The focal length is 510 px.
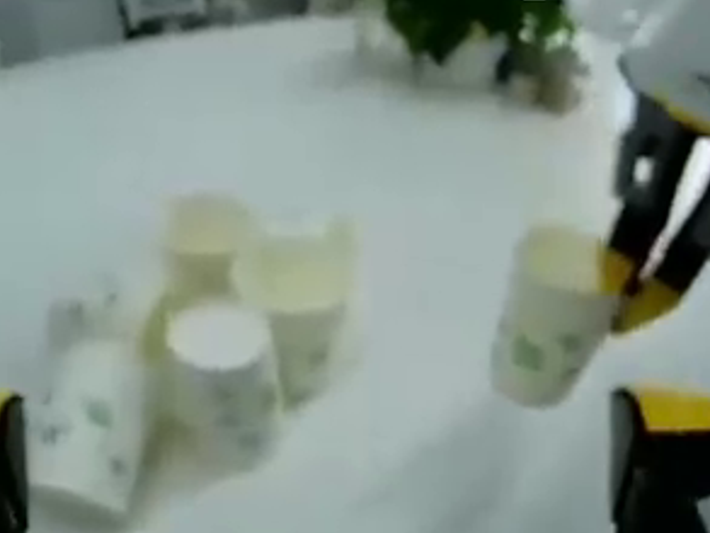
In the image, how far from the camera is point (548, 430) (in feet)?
1.064

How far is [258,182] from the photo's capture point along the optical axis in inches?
21.68

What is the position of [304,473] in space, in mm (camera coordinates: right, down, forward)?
(-27, 122, 284)

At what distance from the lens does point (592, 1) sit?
4.585 metres

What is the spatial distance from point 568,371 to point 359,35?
0.875m

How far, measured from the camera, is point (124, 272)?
40.2cm

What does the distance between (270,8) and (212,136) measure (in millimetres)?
1718

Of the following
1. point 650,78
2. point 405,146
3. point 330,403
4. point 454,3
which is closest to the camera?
point 650,78

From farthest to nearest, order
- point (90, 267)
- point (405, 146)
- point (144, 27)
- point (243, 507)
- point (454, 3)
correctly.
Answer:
point (144, 27) > point (454, 3) > point (405, 146) > point (90, 267) > point (243, 507)

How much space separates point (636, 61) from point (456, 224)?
0.387 m

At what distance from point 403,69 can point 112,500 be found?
956 millimetres

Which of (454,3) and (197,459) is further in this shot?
(454,3)

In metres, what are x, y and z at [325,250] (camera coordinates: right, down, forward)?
(-0.019, -0.010, 0.339)

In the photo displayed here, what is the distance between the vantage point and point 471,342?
38.8 cm

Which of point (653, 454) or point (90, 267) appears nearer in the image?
point (653, 454)

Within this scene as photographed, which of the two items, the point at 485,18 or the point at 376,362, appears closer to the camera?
the point at 376,362

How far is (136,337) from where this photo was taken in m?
0.271

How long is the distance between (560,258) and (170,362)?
21.7 cm

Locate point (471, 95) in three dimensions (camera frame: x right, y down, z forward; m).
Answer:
(0.217, -0.303, 0.892)

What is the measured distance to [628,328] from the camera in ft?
0.822

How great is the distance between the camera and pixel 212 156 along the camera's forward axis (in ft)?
1.935

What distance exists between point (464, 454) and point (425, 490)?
38 millimetres

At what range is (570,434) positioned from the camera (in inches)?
12.63
